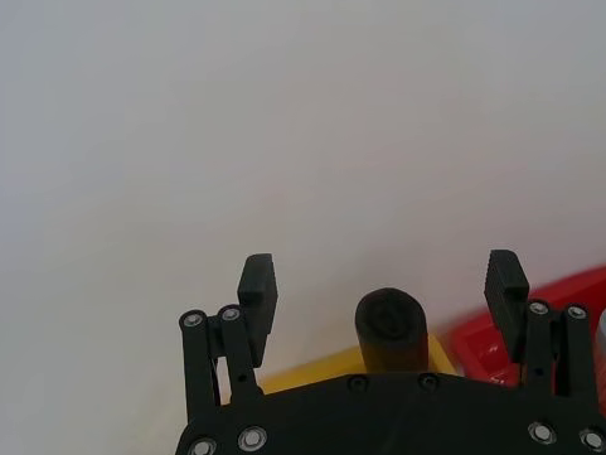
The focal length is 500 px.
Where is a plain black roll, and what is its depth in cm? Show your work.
Position in the image: (391, 322)
Opposite edges: (357, 333), (426, 328)
Span in the image = √((426 − 357)² + (333 − 328)²) = 69 px
True span ≈ 4.1 cm
Distance = focal length × true span / span in the image = 500 × 4.1 / 69 = 29.7 cm
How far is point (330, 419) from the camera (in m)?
0.119
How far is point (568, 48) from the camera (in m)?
0.306
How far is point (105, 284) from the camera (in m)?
0.291
